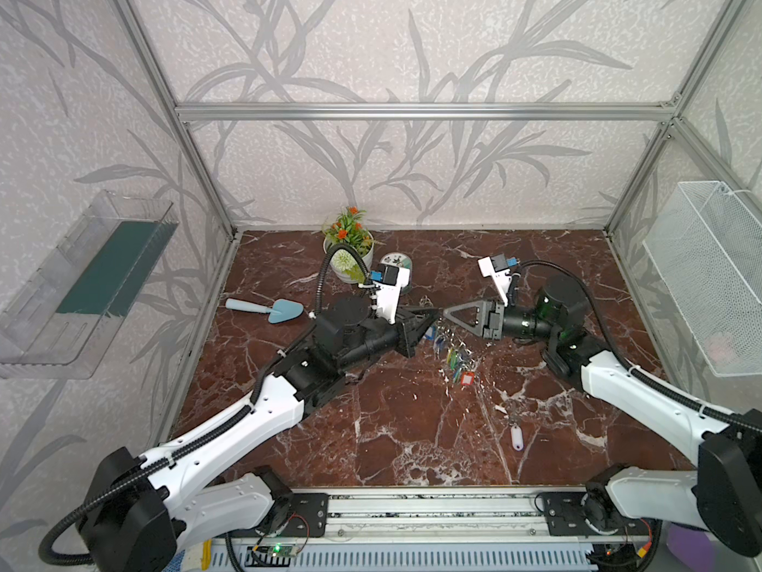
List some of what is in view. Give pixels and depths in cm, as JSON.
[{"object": "lilac key tag", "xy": [517, 436], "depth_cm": 84.9}]
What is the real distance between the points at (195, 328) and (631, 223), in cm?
128.1
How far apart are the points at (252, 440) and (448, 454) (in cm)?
46.6
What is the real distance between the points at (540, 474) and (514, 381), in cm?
19.5
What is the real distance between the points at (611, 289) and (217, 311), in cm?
106.1
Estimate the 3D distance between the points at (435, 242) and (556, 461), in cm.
65.1
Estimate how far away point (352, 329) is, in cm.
55.6
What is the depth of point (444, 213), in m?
1.245
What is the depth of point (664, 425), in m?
0.493
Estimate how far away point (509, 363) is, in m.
0.959
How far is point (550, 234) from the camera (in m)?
1.236
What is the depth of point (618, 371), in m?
0.561
